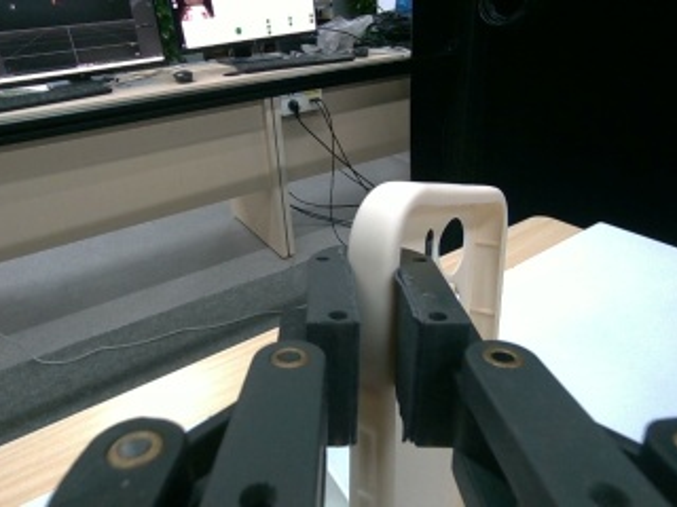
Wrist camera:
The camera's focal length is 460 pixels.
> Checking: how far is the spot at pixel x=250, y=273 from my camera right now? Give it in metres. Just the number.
1.945
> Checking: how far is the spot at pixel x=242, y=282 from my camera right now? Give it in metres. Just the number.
1.886
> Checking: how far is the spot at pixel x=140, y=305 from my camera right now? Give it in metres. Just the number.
1.794
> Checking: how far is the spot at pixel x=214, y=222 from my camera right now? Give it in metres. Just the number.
2.390
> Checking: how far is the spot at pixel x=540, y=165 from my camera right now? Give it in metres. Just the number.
1.361
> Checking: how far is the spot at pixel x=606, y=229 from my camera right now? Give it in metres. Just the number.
0.648
